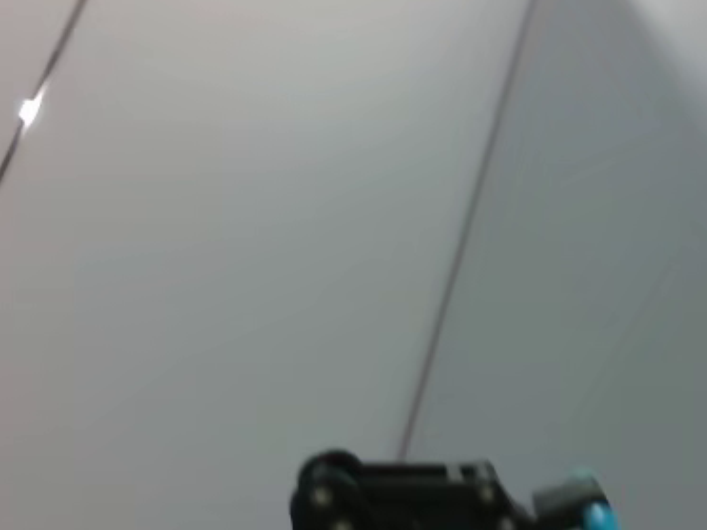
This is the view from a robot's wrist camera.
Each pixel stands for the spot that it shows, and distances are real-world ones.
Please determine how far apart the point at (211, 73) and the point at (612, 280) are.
13.3 inches
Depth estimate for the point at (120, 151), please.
33.1 inches
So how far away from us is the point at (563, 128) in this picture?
36.9 inches
